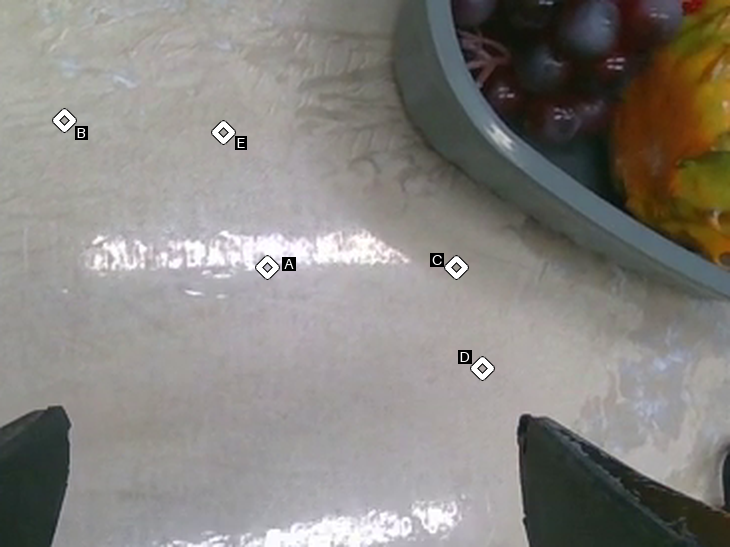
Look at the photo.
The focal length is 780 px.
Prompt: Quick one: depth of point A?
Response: 272 mm

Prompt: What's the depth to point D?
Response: 303 mm

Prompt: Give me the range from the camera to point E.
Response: 269 mm

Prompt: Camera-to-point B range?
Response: 248 mm

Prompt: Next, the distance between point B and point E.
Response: 53 mm

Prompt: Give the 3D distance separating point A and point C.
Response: 76 mm

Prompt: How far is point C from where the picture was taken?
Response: 302 mm

